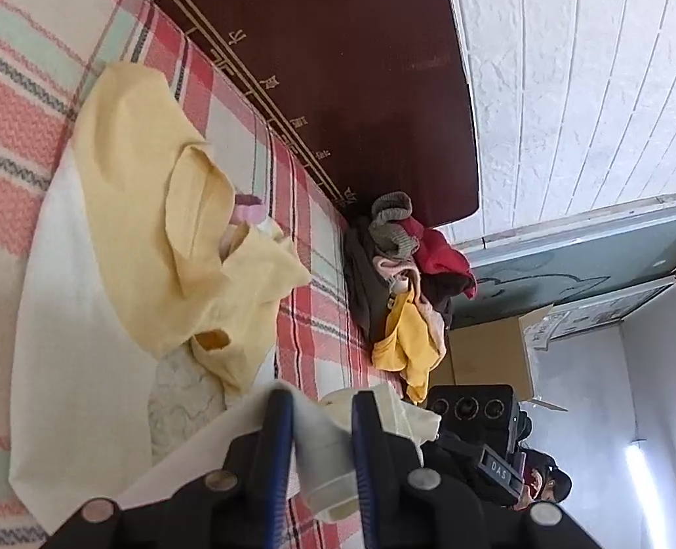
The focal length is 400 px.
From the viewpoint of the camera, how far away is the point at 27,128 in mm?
146

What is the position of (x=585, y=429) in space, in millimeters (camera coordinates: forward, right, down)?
(2309, 1765, 1052)

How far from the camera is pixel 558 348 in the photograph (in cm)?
254.6

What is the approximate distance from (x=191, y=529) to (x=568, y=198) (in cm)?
96.8

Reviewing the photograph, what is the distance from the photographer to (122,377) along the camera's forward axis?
0.561ft

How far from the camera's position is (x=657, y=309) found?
1.887 m

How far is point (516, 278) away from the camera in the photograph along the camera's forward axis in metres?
1.267

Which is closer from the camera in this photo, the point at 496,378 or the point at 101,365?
the point at 101,365

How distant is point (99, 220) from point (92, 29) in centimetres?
14.1

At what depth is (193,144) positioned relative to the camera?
0.236 metres

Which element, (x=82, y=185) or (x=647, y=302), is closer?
(x=82, y=185)

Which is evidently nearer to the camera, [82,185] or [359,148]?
[82,185]

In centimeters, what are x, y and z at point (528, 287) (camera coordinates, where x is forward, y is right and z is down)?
(137.6, 70.1, 3.7)

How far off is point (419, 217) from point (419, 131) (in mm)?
248

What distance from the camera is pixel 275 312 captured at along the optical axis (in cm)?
32.0

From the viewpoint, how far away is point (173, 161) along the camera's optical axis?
226mm

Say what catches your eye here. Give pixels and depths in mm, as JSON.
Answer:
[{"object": "white garment", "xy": [76, 310], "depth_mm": 155}, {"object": "headboard", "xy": [338, 22], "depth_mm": 348}]

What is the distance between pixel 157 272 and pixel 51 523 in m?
0.143
